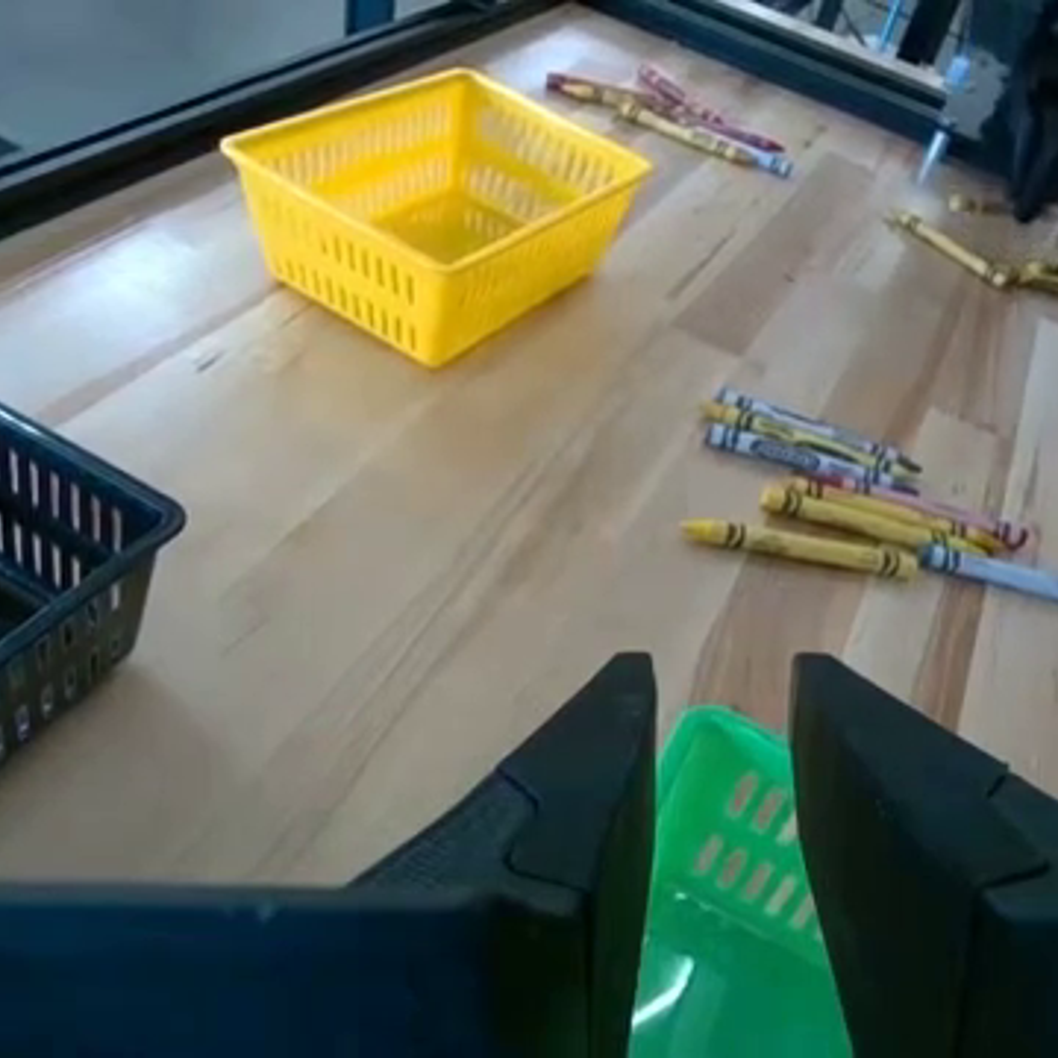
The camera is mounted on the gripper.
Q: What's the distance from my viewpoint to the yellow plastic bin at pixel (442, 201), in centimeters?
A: 46.8 centimeters
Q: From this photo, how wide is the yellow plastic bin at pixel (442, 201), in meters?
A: 0.133 meters
